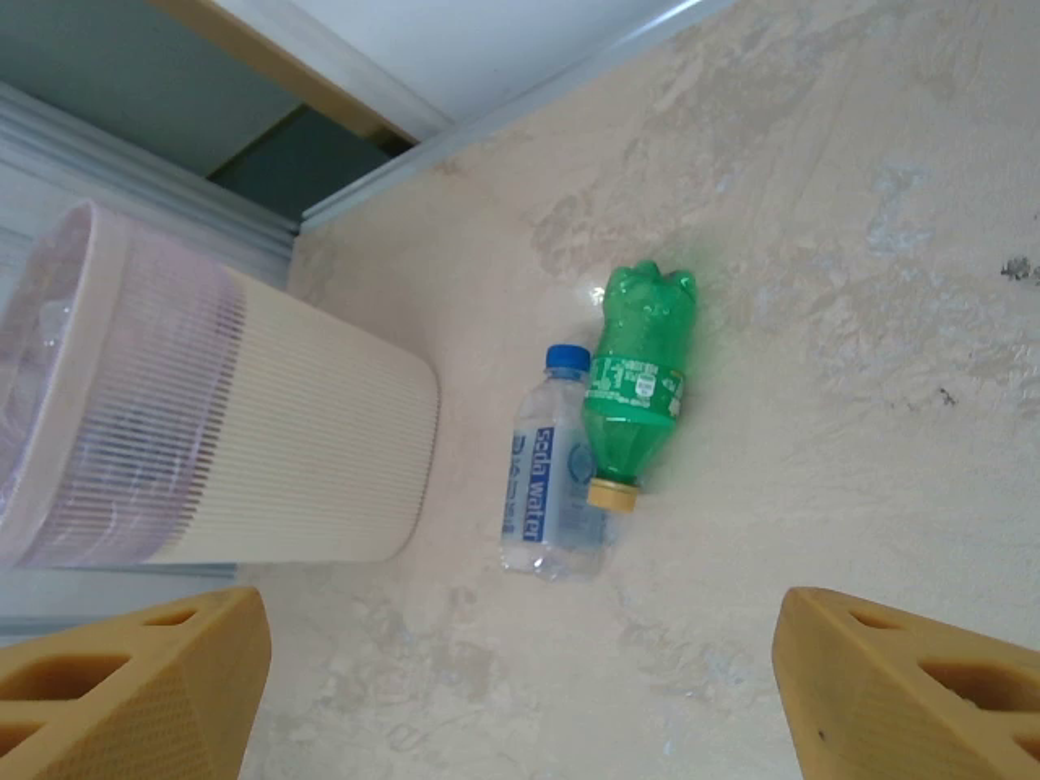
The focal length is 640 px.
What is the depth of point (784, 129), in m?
0.430
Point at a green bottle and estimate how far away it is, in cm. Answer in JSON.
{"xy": [634, 397], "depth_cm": 39.0}
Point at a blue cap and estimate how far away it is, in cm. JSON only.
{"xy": [564, 356], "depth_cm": 45.5}
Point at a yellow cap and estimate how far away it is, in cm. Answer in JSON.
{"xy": [615, 496], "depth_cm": 39.9}
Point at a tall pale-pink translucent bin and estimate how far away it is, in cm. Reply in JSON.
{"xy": [197, 418], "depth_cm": 43.1}
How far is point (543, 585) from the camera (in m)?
0.467
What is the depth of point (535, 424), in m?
0.439
